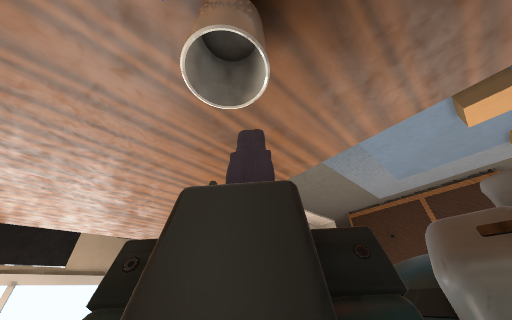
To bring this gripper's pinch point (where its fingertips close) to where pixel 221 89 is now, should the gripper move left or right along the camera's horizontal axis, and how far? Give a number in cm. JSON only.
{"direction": "left", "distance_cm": 3.8}

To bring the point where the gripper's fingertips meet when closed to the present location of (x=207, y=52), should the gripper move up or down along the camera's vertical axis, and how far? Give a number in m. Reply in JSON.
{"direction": "up", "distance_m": 0.123}

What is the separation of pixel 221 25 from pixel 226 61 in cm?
12.2

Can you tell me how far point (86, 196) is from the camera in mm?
620

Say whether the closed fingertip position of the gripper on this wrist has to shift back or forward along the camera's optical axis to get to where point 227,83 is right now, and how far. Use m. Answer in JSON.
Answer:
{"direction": "forward", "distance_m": 0.078}

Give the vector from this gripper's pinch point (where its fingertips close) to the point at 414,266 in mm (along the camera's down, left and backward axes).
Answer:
(116, -149, -9)

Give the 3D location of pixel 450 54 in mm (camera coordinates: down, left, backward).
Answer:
(-155, -285, -283)

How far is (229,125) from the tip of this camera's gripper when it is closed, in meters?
0.228

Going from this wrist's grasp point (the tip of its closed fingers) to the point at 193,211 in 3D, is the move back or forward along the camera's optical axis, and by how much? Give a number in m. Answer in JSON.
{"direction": "back", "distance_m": 0.124}

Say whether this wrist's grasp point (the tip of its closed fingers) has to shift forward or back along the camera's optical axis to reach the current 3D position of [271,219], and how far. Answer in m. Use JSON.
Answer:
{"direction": "back", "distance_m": 0.128}

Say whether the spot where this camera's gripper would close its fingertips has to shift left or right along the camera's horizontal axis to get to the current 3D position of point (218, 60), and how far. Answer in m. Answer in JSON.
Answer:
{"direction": "left", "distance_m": 0.048}

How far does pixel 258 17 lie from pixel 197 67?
0.087 meters

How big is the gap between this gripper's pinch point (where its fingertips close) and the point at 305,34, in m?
0.184

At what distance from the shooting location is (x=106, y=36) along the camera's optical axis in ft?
0.813

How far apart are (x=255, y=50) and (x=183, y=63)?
11.7 cm

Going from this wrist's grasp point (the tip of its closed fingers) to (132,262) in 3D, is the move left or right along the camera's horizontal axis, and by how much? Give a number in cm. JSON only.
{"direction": "left", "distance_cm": 3.3}

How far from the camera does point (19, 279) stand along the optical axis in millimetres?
1623

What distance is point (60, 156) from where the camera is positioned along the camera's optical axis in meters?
0.447

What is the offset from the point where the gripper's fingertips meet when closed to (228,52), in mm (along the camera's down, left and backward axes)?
(-128, 34, -96)

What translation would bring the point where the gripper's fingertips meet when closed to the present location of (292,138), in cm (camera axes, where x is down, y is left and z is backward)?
(-2.9, -8.4, -25.6)
